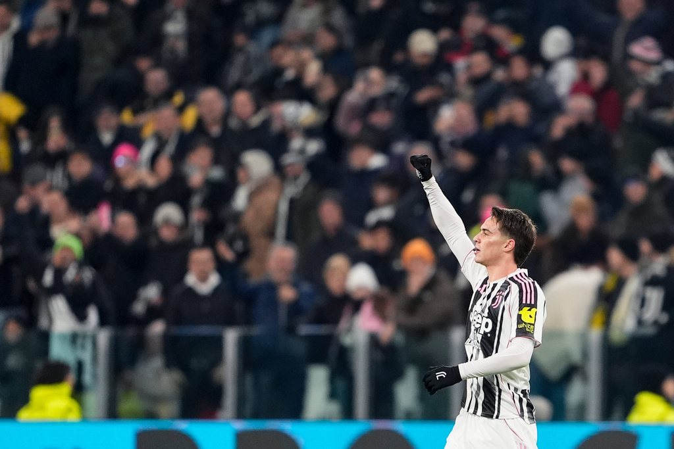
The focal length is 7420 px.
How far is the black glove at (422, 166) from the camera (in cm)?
3140.0
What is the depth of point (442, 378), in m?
31.258
